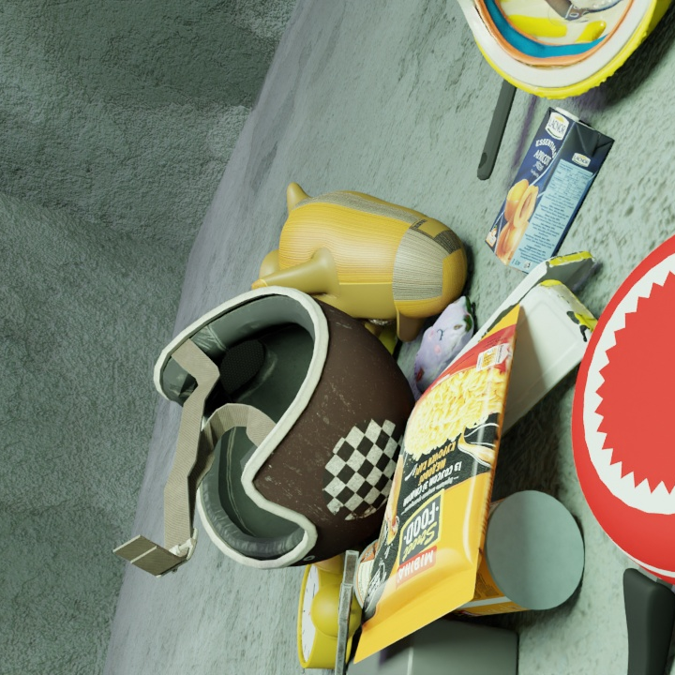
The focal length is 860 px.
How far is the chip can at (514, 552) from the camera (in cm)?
63.6
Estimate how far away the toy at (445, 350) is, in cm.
83.1
